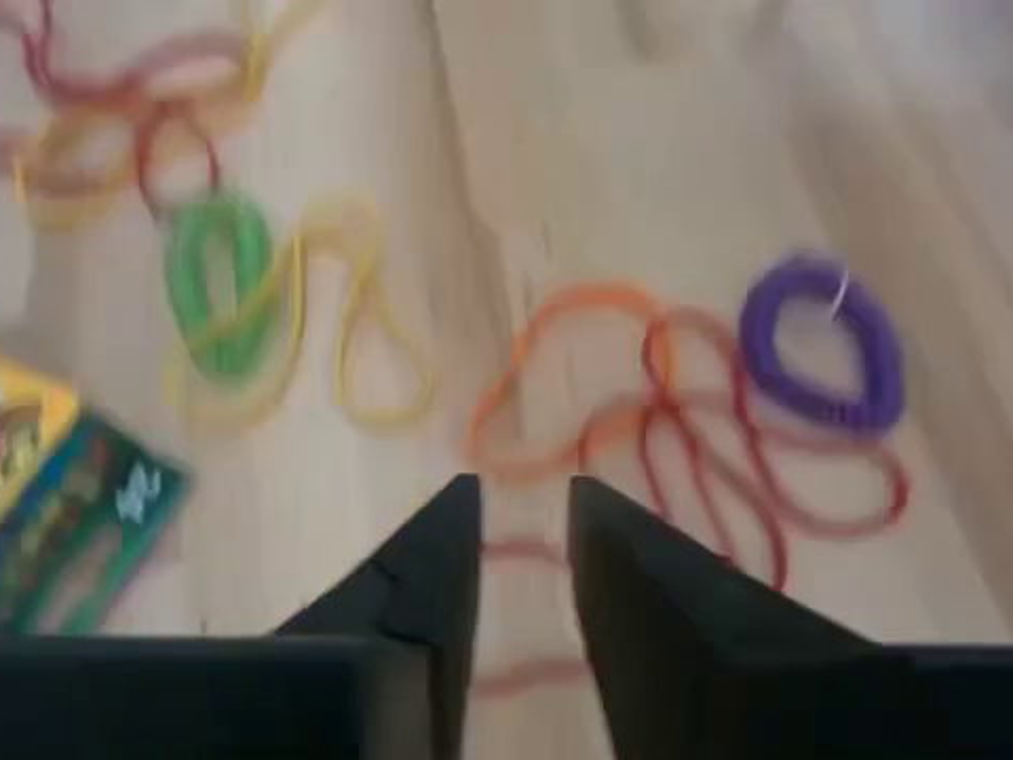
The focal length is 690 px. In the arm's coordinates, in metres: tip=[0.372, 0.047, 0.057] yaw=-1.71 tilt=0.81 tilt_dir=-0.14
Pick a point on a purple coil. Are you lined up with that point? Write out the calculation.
Purple coil: at (807, 277)
Going straight down, the gripper lands at: (511, 578)
Error right in the picture: about 0.093 m
Error up in the picture: about 0.091 m
Picture right, in the arm's axes = (cos(yaw), sin(yaw)) = (cos(-1.71), sin(-1.71)) = (-0.139, -0.990)
Picture up, in the arm's axes = (-sin(yaw), cos(yaw)) = (0.990, -0.139)
Move = error right * picture right + error up * picture up = 0.093 * (-0.139, -0.990) + 0.091 * (0.990, -0.139) = (0.077, -0.105) m
Goal = tip + move = (0.372, 0.047) + (0.077, -0.105) = (0.449, -0.058) m
Distance to move = sqrt(0.077^2 + (-0.105)^2) = 0.130 m
Lined up (within 0.02 m)? 0.130 >= 0.02, so no
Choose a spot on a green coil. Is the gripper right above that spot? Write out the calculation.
Green coil: at (220, 214)
Going straight down, the gripper lands at: (511, 578)
Error right in the picture: about -0.090 m
Error up in the picture: about 0.111 m
Picture right, in the arm's axes = (cos(yaw), sin(yaw)) = (cos(-1.71), sin(-1.71)) = (-0.139, -0.990)
Picture up, in the arm's axes = (-sin(yaw), cos(yaw)) = (0.990, -0.139)
Move = error right * picture right + error up * picture up = -0.090 * (-0.139, -0.990) + 0.111 * (0.990, -0.139) = (0.122, 0.074) m
Goal = tip + move = (0.372, 0.047) + (0.122, 0.074) = (0.494, 0.121) m
Distance to move = sqrt(0.122^2 + 0.074^2) = 0.143 m
Lined up (within 0.02 m)? 0.143 >= 0.02, so no
